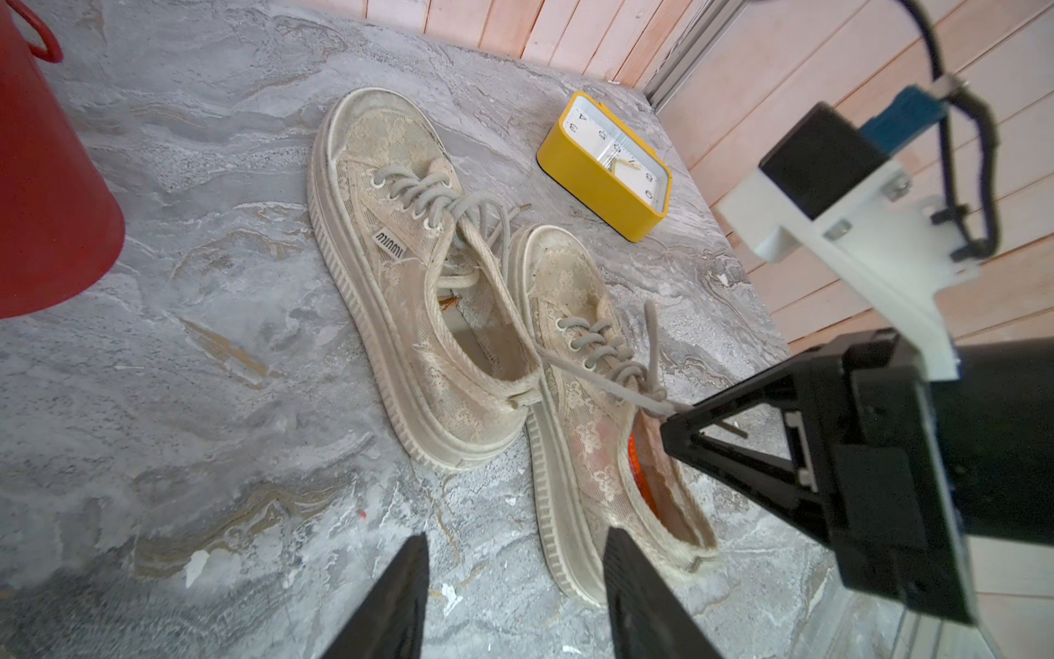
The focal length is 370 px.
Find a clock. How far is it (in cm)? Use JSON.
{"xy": [593, 188], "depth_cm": 37.0}
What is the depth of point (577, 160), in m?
0.357
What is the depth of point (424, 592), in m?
0.087
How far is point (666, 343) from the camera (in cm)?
36.8
